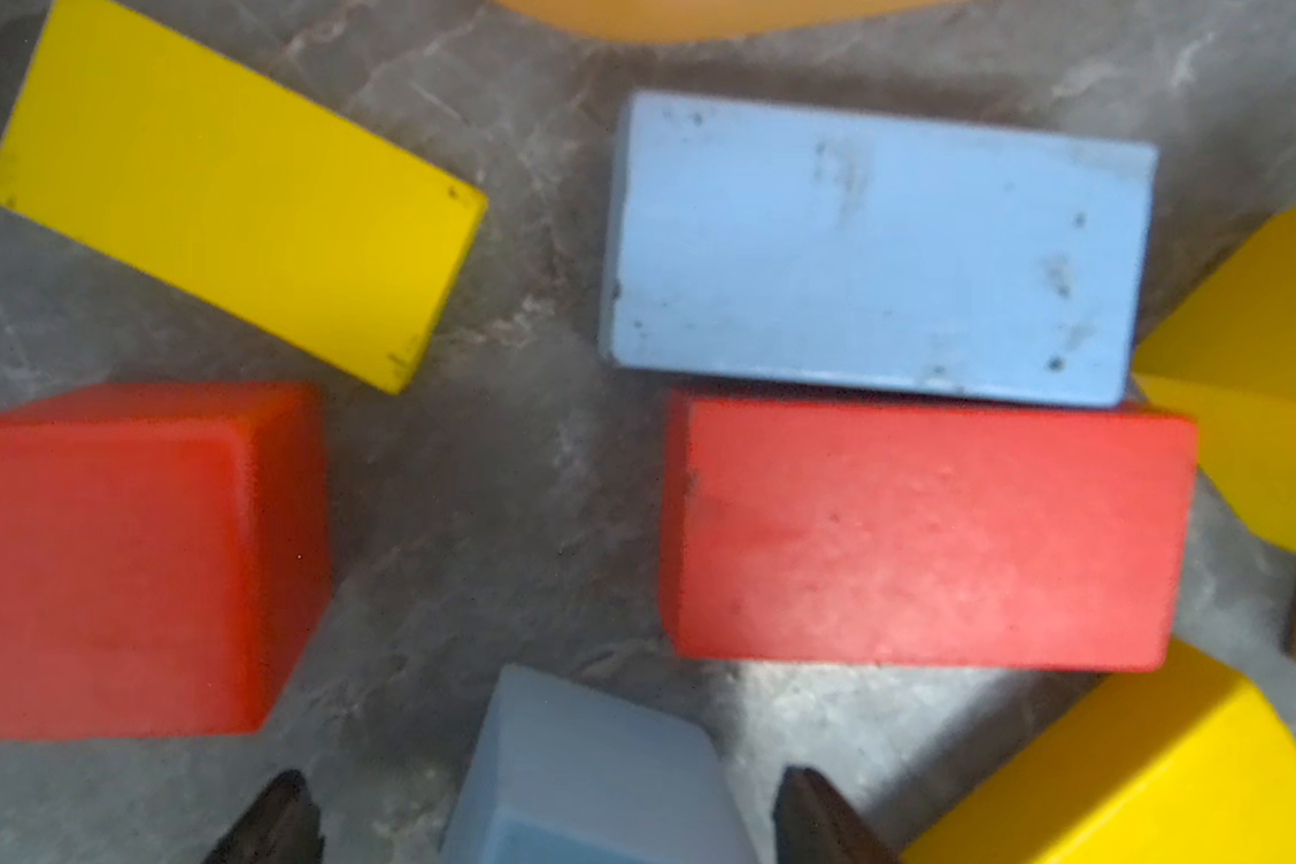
Along the image's vertical axis, the light-blue cube seen at (831,248) is displaced from the red cube seen at (869,531) in this direction: up.
To sit at the horizontal centre of the frame, the red cube seen at (869,531) should move left.
